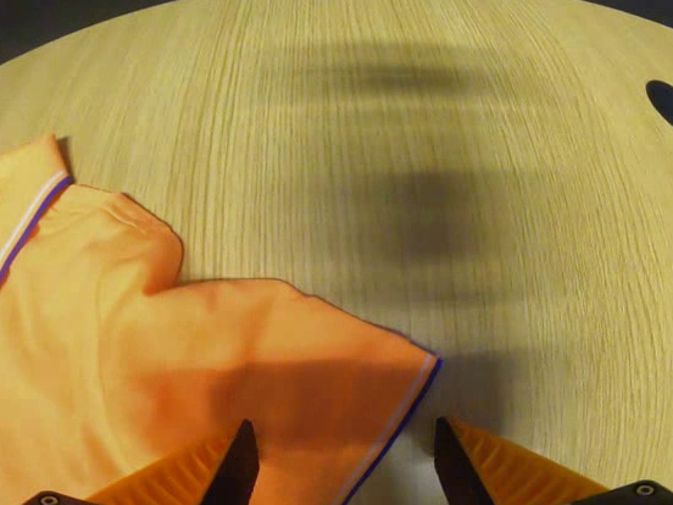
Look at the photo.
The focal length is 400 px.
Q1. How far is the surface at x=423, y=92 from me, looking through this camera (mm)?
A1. about 177 millimeters

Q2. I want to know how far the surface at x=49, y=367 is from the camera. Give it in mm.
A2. about 136 millimeters

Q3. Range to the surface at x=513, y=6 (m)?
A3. about 0.204 meters

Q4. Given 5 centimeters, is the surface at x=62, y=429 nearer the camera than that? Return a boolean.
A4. false

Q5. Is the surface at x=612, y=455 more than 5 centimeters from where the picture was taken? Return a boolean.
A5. true

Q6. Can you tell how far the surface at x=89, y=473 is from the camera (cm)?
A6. about 11.5 centimeters

